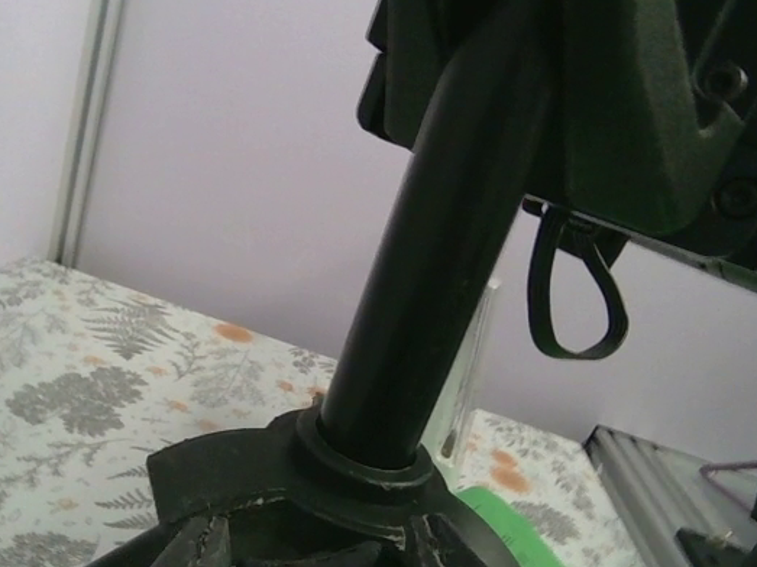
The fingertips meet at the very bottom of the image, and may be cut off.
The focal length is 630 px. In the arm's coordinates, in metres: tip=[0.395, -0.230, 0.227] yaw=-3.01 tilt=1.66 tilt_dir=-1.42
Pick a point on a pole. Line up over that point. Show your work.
Pole: pixel (416, 313)
Going straight down, the gripper lands at: (318, 551)
Offset right in the picture: about 0.005 m
Offset up in the picture: about 0.016 m
Picture right, in the arm's axes = (cos(yaw), sin(yaw)) = (cos(-3.01), sin(-3.01)) = (-0.991, -0.131)
Picture up, in the arm's axes = (-sin(yaw), cos(yaw)) = (0.131, -0.991)
Move = offset right * picture right + offset up * picture up = 0.005 * (-0.991, -0.131) + 0.016 * (0.131, -0.991) = (-0.003, -0.017) m
Goal = tip + move = (0.395, -0.230) + (-0.003, -0.017) = (0.392, -0.247) m
Length of the move = sqrt((-0.003)^2 + (-0.017)^2) = 0.017 m
Already lined up (within 0.02 m)? 0.017 < 0.02, so yes
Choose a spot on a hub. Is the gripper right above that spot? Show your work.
Hub: pixel (271, 479)
Going straight down, the gripper lands at: (318, 551)
Offset right in the picture: about -0.010 m
Offset up in the picture: about 0.009 m
Picture right, in the arm's axes = (cos(yaw), sin(yaw)) = (cos(-3.01), sin(-3.01)) = (-0.991, -0.131)
Picture up, in the arm's axes = (-sin(yaw), cos(yaw)) = (0.131, -0.991)
Move = offset right * picture right + offset up * picture up = -0.010 * (-0.991, -0.131) + 0.009 * (0.131, -0.991) = (0.011, -0.008) m
Goal = tip + move = (0.395, -0.230) + (0.011, -0.008) = (0.406, -0.238) m
Length of the move = sqrt(0.011^2 + (-0.008)^2) = 0.014 m
Lined up (within 0.02 m)? 0.014 < 0.02, so yes
